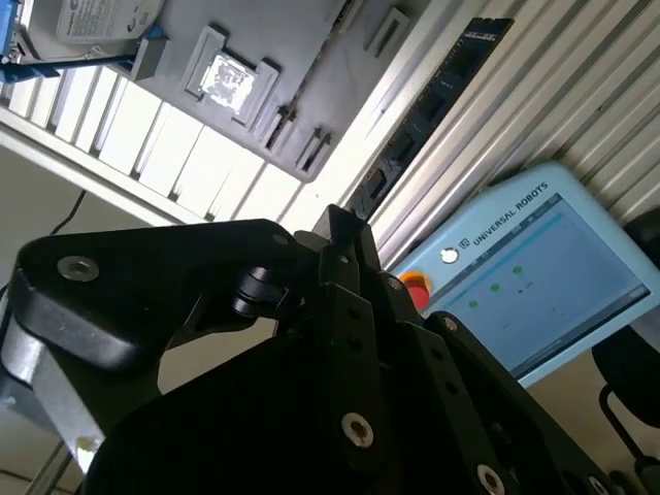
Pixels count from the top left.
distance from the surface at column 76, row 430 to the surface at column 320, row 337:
4.3 cm.
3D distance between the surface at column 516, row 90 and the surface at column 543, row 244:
14.5 cm.
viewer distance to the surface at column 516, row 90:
34.5 cm.
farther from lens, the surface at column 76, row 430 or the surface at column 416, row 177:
The surface at column 416, row 177.
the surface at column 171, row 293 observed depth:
7.9 cm.
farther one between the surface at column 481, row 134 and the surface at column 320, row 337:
The surface at column 481, row 134.
